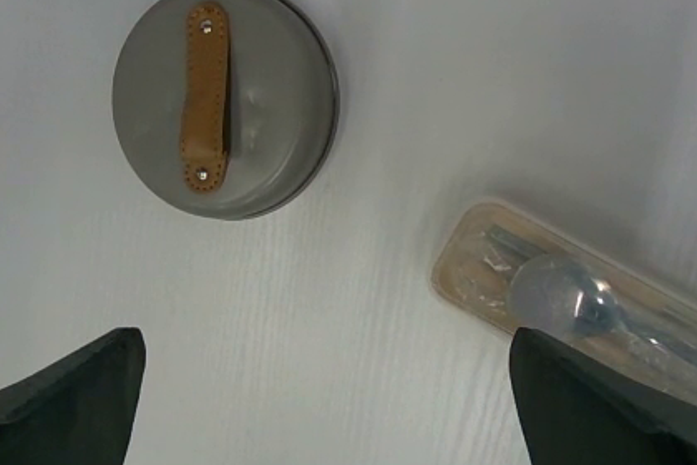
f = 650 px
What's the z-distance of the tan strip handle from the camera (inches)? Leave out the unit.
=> 11.0
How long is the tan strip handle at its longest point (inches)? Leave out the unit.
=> 3.2
